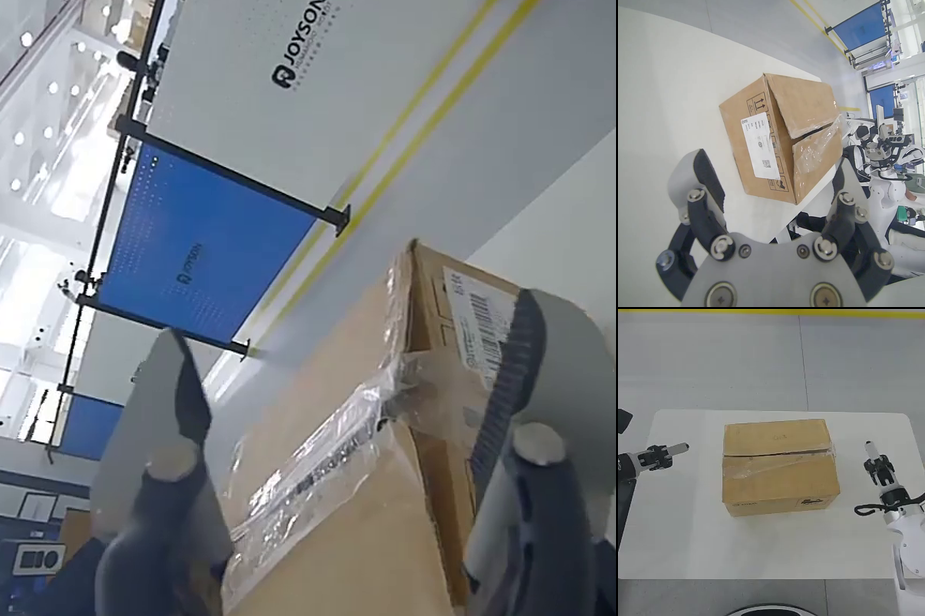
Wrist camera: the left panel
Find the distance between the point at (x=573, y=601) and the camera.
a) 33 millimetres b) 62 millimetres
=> b
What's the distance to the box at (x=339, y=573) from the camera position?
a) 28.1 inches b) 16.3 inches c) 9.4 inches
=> c
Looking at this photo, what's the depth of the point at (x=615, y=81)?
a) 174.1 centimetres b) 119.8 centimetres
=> b
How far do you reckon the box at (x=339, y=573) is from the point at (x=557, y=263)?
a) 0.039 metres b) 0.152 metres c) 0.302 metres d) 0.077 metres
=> c
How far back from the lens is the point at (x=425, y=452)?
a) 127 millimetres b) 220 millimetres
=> b
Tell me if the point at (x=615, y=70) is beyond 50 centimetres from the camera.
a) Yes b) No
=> a
